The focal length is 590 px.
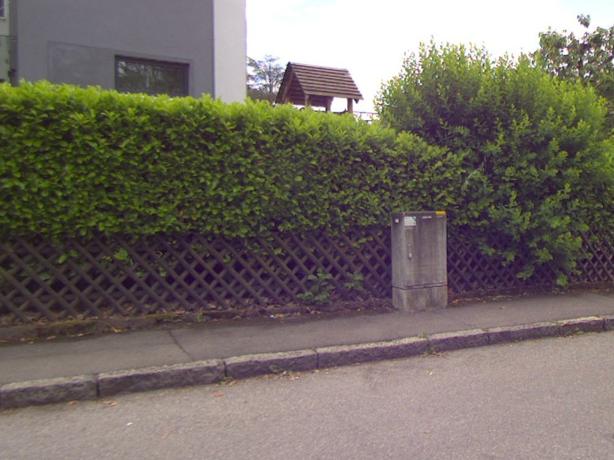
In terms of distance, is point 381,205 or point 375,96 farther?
point 375,96

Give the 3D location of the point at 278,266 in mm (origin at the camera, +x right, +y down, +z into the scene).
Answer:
(-293, 394, 6807)

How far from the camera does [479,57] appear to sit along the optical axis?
8.19 m

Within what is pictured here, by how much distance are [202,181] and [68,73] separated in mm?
8708

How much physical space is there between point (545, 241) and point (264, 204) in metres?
3.80

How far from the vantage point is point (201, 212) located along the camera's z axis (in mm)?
6581

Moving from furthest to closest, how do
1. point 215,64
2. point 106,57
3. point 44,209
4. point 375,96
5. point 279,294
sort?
point 215,64 > point 106,57 > point 375,96 > point 279,294 > point 44,209

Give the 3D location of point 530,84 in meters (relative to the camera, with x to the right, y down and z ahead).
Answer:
(3.20, -2.00, 8.01)

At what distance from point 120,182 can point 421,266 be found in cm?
334

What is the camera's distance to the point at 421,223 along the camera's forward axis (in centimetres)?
683

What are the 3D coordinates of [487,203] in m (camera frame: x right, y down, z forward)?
(2.43, -0.34, 7.69)

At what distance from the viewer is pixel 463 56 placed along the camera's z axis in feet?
25.2

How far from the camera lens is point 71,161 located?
612cm

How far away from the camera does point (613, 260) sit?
337 inches

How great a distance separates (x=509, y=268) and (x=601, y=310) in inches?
60.7

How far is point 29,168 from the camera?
19.8 ft

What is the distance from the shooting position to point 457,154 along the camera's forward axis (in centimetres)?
757

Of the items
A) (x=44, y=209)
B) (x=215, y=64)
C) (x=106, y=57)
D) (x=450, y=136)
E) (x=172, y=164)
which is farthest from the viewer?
(x=215, y=64)

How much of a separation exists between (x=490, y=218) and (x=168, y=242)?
4.05 metres

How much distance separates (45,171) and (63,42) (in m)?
8.76

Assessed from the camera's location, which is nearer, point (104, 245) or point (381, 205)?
point (104, 245)

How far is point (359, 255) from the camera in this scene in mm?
7142

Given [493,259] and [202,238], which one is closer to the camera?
[202,238]
